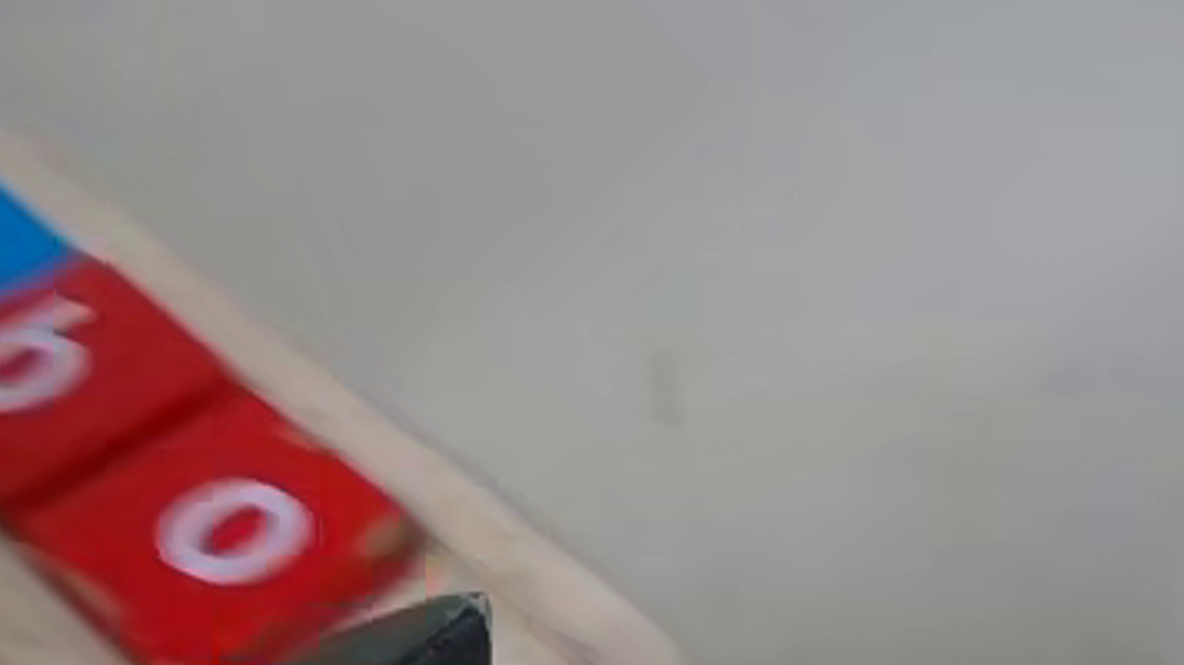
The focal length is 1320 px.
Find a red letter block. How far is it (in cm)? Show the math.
Position in the image: (231, 536)
Edges: (101, 626), (335, 455)
Apparent size = √((335 - 101)² + (626 - 455)²) = 290 px
True size ≈ 3.1 cm
Distance = focal length × true size / apparent size = 1320 × 3.1 / 290 = 14.1 cm
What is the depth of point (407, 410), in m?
0.168
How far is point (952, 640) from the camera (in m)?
0.149
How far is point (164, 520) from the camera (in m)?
0.146
